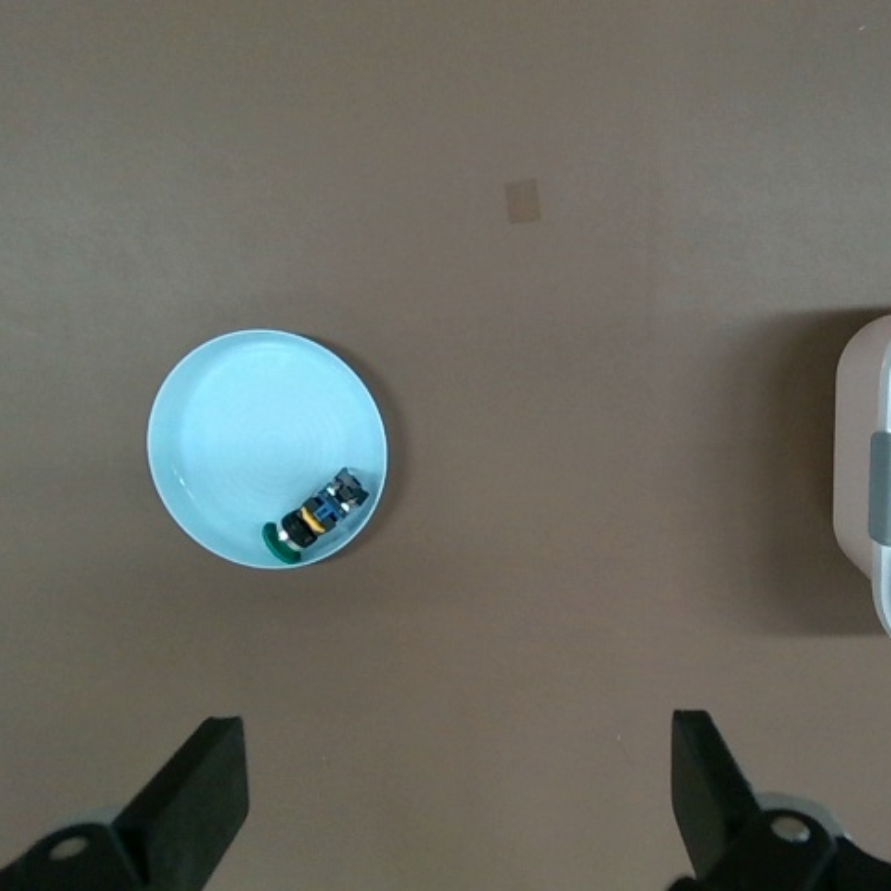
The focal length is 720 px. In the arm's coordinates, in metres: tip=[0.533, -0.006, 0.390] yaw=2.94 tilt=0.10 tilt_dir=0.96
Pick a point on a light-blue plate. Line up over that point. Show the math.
Light-blue plate: at (262, 413)
Going straight down, the gripper lands at: (516, 442)
Gap right in the picture ≈ -0.196 m
Gap up in the picture ≈ 0.025 m
Picture right, in the arm's axes = (cos(yaw), sin(yaw)) = (cos(2.94), sin(2.94)) = (-0.980, 0.200)
Picture up, in the arm's axes = (-sin(yaw), cos(yaw)) = (-0.200, -0.980)
Move = gap right * picture right + gap up * picture up = -0.196 * (-0.980, 0.200) + 0.025 * (-0.200, -0.980) = (0.187, -0.064) m
Goal = tip + move = (0.533, -0.006) + (0.187, -0.064) = (0.720, -0.070) m
Distance to move = sqrt(0.187^2 + (-0.064)^2) = 0.198 m
Lined up before moving (within 0.02 m)? 0.198 >= 0.02, so no
